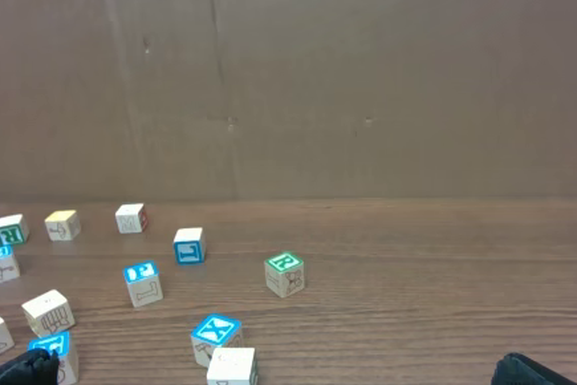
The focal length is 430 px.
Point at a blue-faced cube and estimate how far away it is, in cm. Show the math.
Pixel: (216, 332)
Endpoints: (193, 349), (238, 323)
Apparent span = sqrt((238 - 193)^2 + (349 - 323)^2) = 52 px
Actual span ≈ 4.1 cm
Distance = focal length * actual span / apparent span = 430 * 4.1 / 52 = 33.9 cm
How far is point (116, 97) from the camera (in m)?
0.613
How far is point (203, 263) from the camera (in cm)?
49.3
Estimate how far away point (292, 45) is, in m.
0.552
